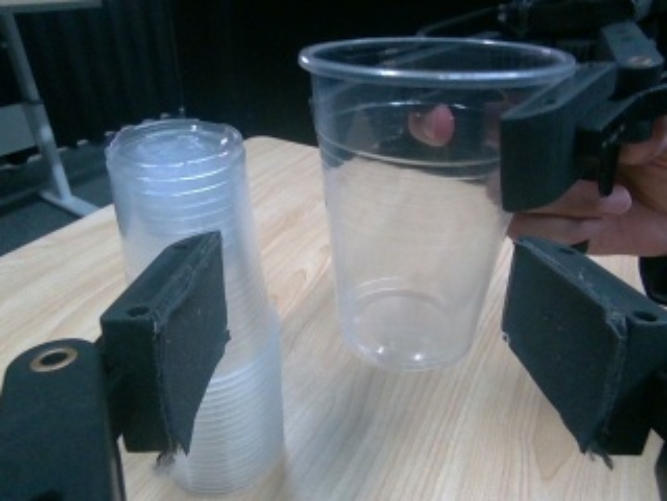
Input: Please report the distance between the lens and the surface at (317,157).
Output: 63.8 cm.
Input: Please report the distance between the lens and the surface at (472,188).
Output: 10.8 cm.
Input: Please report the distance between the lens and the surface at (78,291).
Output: 37.7 cm.
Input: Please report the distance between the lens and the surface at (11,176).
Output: 186.0 cm.
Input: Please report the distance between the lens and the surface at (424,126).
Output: 10.1 cm.
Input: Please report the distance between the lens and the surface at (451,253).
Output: 12.0 cm.
